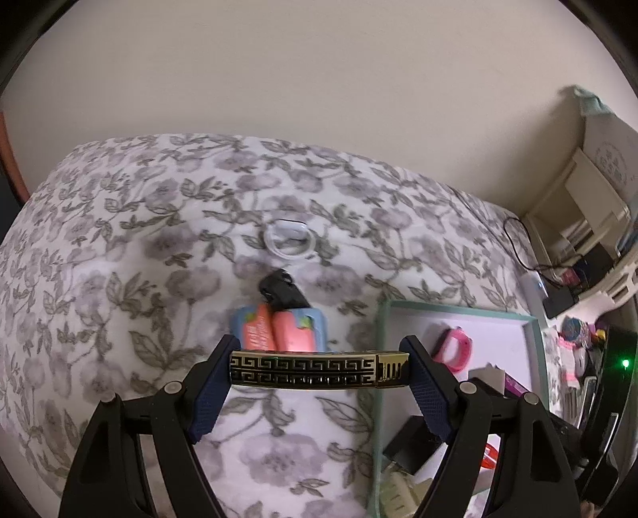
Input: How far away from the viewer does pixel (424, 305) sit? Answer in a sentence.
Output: The estimated depth of pixel (424, 305) from the camera is 257 mm.
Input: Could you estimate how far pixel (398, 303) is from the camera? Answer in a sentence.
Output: The camera sees pixel (398, 303) at a depth of 253 mm.
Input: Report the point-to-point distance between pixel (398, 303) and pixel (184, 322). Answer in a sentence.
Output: The distance from pixel (398, 303) to pixel (184, 322) is 230 mm.
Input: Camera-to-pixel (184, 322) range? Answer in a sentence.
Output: Relative to the camera, pixel (184, 322) sits at a depth of 227 mm.
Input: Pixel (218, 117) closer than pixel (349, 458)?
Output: no
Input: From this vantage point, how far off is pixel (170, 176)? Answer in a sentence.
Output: From the lens, pixel (170, 176) is about 335 mm away.
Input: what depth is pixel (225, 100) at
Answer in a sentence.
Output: Pixel (225, 100) lies at roughly 369 mm from the camera.
